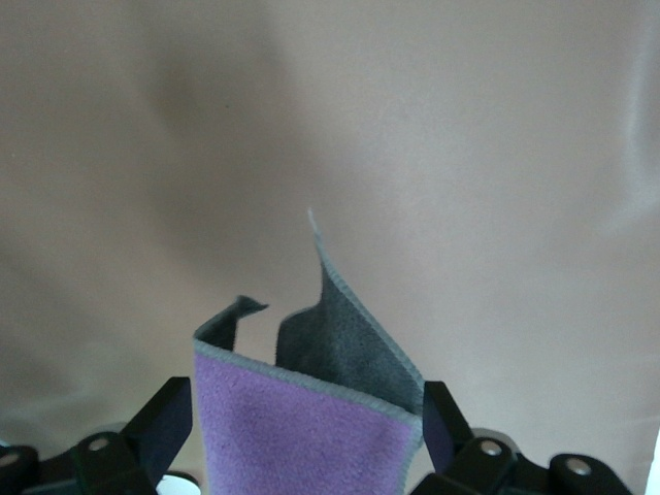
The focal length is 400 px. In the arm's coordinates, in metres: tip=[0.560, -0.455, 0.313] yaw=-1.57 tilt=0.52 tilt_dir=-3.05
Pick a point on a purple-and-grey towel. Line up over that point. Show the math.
Purple-and-grey towel: at (324, 422)
Where the gripper would land: (307, 384)
Error right in the image ≈ 0.006 m
Error up in the image ≈ -0.015 m
Image right, in the arm's axes = (cos(yaw), sin(yaw)) = (cos(-1.57), sin(-1.57)) = (0.001, -1.000)
Image up, in the arm's axes = (-sin(yaw), cos(yaw)) = (1.000, 0.001)
Move = error right × image right + error up × image up = 0.006 × (0.001, -1.000) + (-0.015) × (1.000, 0.001) = (-0.015, -0.006) m
Goal = tip + move = (0.560, -0.455) + (-0.015, -0.006) = (0.545, -0.461) m
Distance to move = √((-0.015)² + (-0.006)²) = 0.016 m
Lined up already (within 0.02 m)? 0.016 < 0.02, so yes
